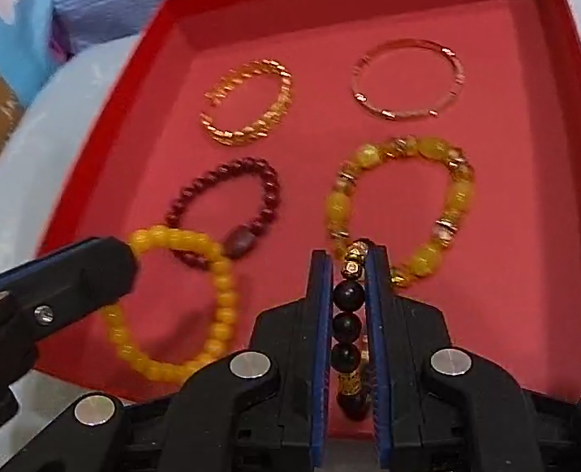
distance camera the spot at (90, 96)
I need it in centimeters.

The depth is 37.5 centimetres.

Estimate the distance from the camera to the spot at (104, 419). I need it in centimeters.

That's 7.3 centimetres.

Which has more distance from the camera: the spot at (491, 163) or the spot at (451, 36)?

The spot at (451, 36) is the farther one.

